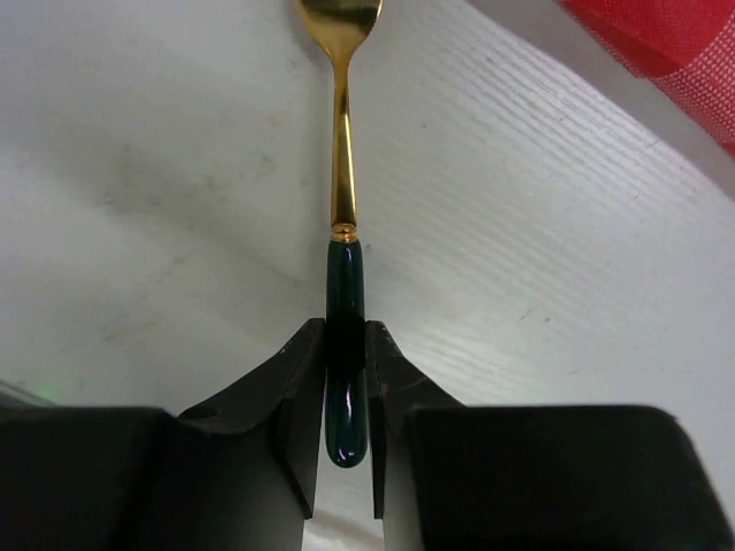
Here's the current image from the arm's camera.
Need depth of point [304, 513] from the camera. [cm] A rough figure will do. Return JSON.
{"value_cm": 9}
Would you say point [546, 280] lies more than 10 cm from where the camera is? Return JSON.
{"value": true}
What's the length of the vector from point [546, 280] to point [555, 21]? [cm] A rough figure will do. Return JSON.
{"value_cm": 8}
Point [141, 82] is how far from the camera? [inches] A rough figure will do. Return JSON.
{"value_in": 5}
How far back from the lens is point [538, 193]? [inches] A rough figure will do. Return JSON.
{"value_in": 6}
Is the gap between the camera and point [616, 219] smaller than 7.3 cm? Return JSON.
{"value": false}
